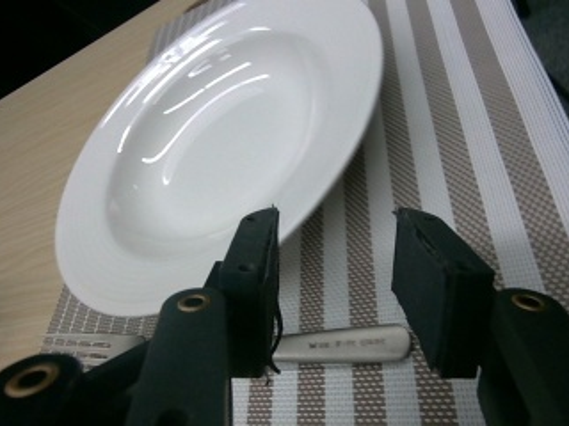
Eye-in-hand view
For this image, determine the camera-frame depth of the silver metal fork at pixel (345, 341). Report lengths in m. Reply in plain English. Looks like 0.142 m.
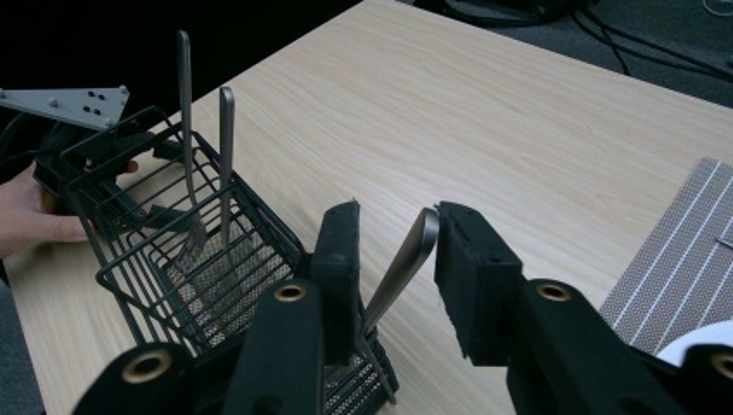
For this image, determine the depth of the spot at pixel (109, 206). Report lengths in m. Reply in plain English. Looks like 0.319 m.
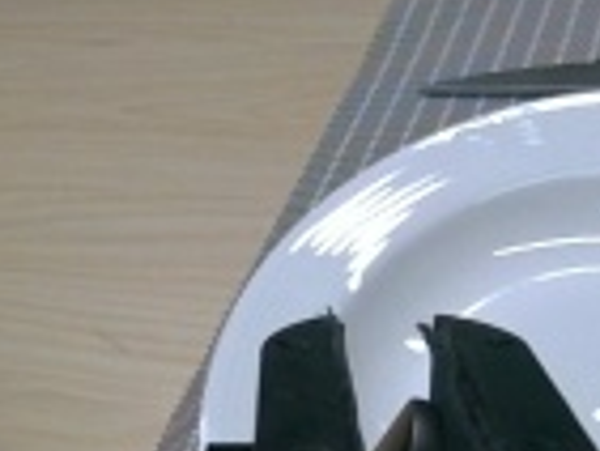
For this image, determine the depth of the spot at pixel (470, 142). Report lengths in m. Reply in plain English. Looks like 0.312 m.
